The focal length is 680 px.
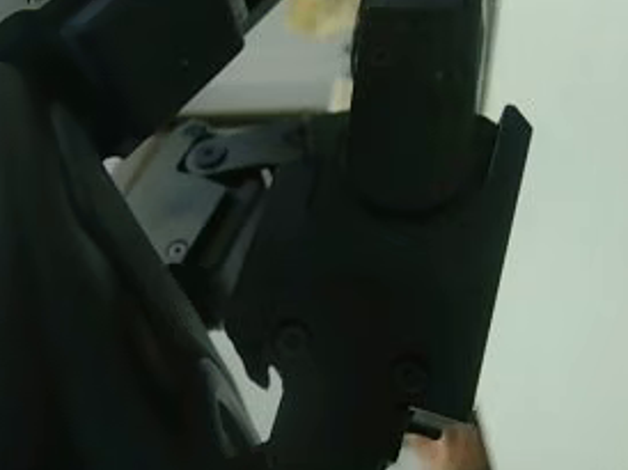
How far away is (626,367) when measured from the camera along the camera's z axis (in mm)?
376

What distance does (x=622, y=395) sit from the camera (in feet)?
1.264

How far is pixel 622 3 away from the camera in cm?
36.1

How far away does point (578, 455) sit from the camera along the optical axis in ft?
1.531
